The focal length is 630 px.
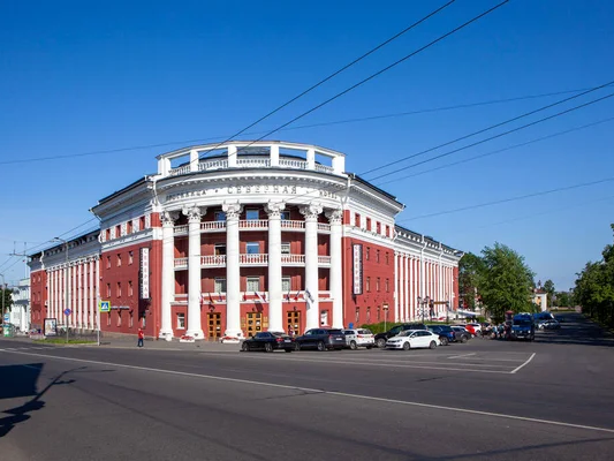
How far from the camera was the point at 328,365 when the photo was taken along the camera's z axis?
28.3 metres

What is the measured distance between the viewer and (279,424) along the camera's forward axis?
12398 mm

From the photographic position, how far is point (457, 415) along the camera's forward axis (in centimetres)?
1333

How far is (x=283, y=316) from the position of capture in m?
54.3

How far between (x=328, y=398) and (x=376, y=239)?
50.6 meters

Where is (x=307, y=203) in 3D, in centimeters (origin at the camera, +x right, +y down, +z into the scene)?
(-1, -233, 5445)

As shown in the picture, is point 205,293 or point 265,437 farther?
point 205,293

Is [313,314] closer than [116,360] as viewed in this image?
No

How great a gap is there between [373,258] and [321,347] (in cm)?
2312

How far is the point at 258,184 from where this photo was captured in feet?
175

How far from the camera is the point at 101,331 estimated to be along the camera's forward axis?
7051cm

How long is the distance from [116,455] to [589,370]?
72.2 ft

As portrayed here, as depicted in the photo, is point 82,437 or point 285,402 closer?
point 82,437

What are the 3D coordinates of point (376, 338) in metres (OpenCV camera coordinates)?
(5.31, 8.28, 48.80)

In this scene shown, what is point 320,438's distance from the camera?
36.1 feet

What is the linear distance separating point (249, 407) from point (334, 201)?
140 feet

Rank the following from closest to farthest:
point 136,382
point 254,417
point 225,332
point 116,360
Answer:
point 254,417 → point 136,382 → point 116,360 → point 225,332

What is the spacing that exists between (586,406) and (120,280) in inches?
2275

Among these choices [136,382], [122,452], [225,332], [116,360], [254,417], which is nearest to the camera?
[122,452]

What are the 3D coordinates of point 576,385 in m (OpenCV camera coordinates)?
(8.33, 4.79, 19.73)

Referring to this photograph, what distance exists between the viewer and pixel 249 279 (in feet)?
181

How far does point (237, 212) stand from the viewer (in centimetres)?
5355

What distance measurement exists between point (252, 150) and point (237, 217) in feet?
22.8
